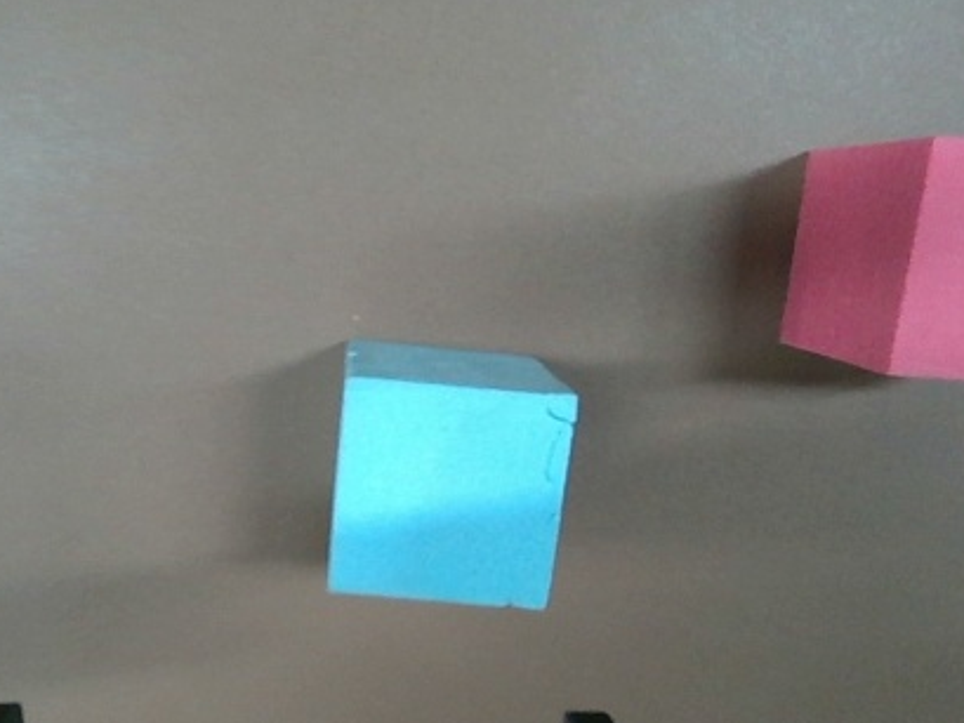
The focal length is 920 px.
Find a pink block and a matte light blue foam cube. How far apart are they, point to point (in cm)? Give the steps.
Pink block: at (943, 248), depth ≈ 22.6 cm
Matte light blue foam cube: at (456, 436), depth ≈ 23.4 cm
Offset across the image ≈ 13.0 cm
Depth offset = 23.4 - 22.6 = 0.8 cm
Total distance = √(offset across the image² + depth offset²) = √(13.0² + 0.8²) = 13.0 cm
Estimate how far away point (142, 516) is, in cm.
30.3
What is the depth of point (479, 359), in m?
0.276
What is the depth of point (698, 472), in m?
0.301
